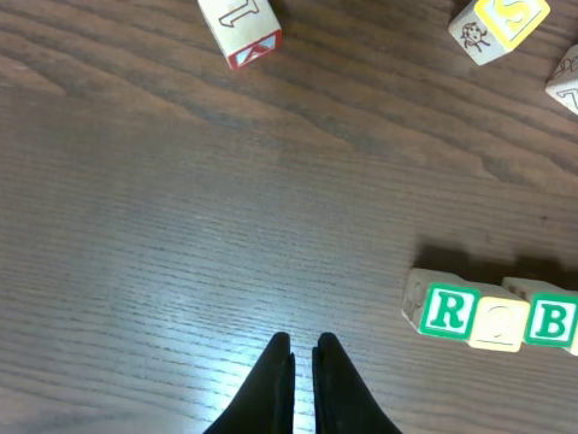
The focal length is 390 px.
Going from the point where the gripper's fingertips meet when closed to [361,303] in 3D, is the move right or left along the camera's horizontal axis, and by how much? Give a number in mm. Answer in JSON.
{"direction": "right", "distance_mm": 43}

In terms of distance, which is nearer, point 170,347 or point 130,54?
point 130,54

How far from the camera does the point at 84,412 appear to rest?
23.9cm

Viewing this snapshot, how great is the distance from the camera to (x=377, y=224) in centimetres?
23.1

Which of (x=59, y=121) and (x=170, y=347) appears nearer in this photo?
(x=59, y=121)

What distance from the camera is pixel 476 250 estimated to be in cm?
23.6

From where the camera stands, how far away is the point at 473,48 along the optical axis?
213 millimetres

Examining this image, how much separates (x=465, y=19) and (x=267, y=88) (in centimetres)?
11.0

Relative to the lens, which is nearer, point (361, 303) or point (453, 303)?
point (453, 303)

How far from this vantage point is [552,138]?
22.9 centimetres

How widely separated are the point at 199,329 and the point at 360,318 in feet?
0.321

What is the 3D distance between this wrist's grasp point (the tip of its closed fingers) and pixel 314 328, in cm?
14.8

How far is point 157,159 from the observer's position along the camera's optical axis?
22.1 centimetres

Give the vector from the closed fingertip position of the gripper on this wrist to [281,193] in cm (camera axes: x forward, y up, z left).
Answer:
(13.1, 4.7, 0.6)

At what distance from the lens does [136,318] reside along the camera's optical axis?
0.232 metres

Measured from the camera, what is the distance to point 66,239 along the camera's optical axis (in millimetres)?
224

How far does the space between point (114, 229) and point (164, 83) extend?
8.6cm

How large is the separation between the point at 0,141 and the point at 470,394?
1.044 ft

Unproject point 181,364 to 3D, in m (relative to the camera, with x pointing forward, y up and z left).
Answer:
(0.237, -0.089, 0.065)

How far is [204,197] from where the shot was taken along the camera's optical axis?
0.737ft

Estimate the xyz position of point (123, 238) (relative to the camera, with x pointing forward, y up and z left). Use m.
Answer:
(0.226, -0.012, 0.094)

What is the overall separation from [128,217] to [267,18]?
130 millimetres

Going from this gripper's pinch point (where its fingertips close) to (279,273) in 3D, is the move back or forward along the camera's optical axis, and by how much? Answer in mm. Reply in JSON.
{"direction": "forward", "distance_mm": 137}

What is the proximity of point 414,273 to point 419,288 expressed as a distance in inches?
0.53

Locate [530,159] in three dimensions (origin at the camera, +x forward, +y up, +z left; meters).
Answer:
(0.230, 0.035, -0.146)
